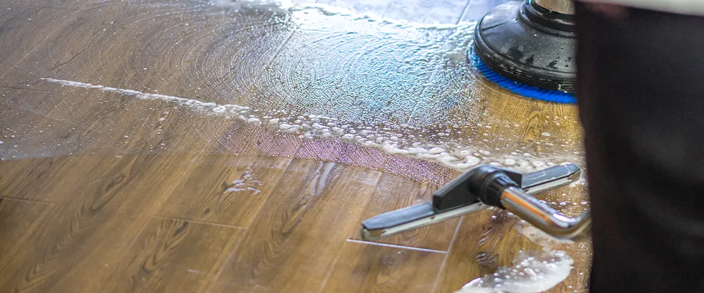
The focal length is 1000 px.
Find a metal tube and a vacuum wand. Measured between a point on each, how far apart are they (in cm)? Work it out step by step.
Metal tube: at (545, 215), depth ≈ 152.0 cm
Vacuum wand: at (486, 195), depth ≈ 162.2 cm
Difference in the image plane ≈ 8.1 cm
Depth difference = 162.2 - 152.0 = 10.2 cm
Total distance = sqrt(difference in the image plane^2 + depth difference^2) = sqrt(8.1^2 + 10.2^2) = 13.0 cm
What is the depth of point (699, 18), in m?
1.128
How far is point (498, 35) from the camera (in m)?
2.233
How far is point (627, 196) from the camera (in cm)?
123.3
